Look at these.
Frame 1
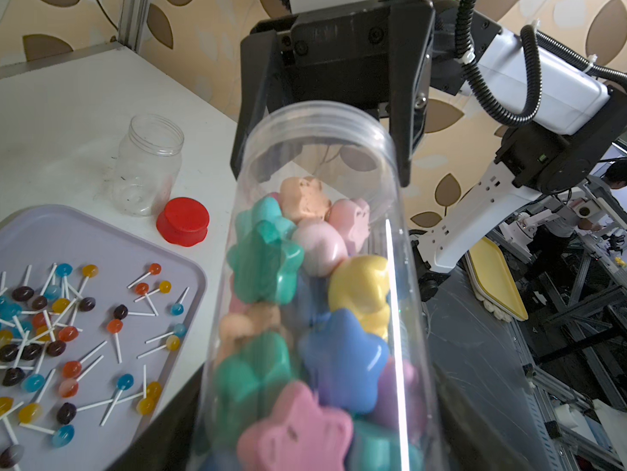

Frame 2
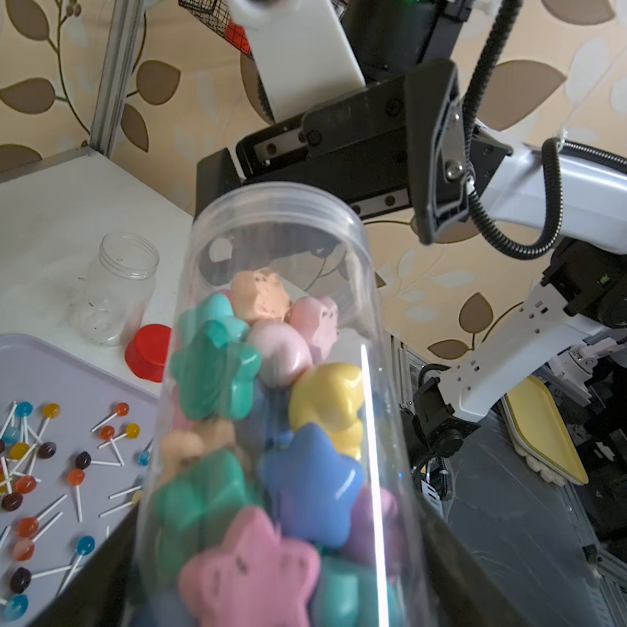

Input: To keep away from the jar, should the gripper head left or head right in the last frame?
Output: Right.
